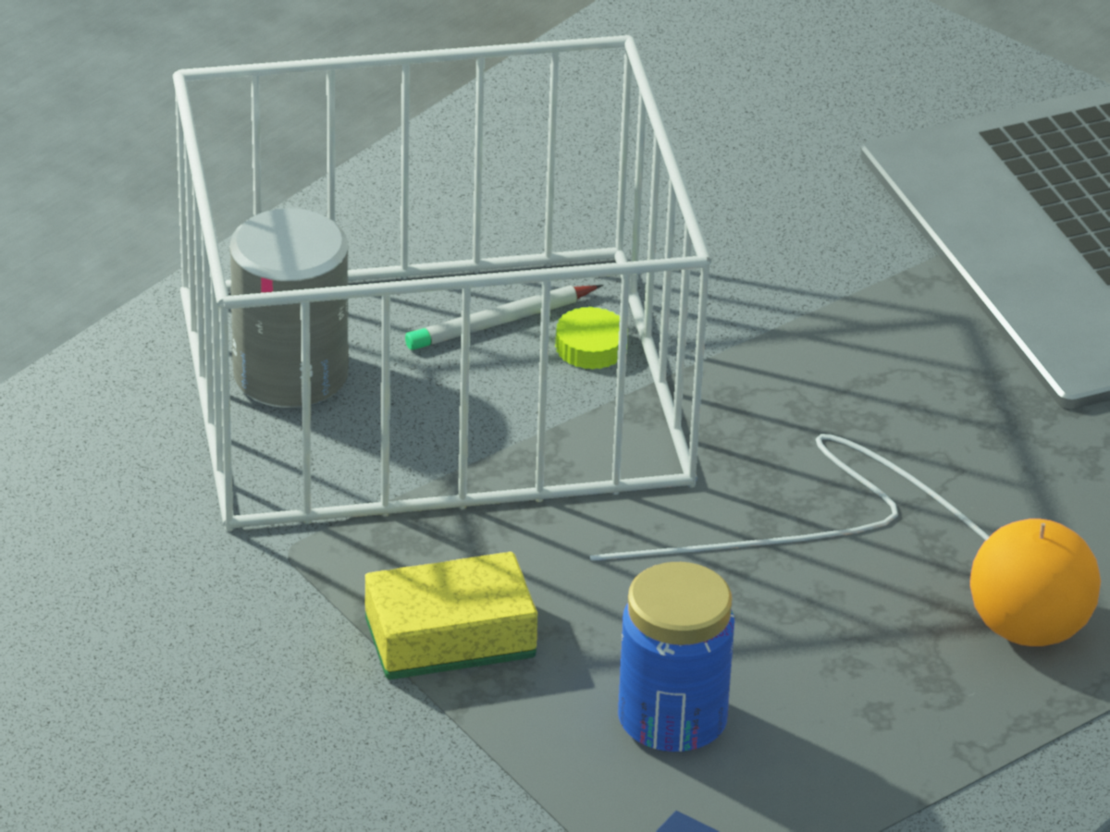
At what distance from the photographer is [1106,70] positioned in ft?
13.706

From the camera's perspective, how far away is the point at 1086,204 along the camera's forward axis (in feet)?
9.351

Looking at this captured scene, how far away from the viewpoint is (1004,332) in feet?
9.021

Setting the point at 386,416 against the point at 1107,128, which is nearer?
the point at 386,416

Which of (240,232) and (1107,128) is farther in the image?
(1107,128)

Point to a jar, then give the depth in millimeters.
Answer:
(676, 657), 2384 millimeters

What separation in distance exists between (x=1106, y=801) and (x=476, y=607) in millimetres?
385

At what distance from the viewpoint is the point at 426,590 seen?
8.163ft

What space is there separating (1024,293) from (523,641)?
1.595ft

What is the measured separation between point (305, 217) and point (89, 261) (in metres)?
1.265

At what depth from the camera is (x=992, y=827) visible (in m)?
2.399

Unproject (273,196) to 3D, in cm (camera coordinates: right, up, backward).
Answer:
(-26.7, 20.8, -397.1)

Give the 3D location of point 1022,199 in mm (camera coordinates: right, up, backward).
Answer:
(318, 148, -2855)

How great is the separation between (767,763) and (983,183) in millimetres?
590

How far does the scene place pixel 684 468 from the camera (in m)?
2.629

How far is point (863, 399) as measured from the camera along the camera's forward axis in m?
2.699

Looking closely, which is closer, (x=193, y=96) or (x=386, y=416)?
(x=386, y=416)

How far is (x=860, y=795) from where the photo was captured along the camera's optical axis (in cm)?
241.4

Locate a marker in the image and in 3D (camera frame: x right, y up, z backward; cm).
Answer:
(496, 316), at (-3.8, 6.5, -274.0)
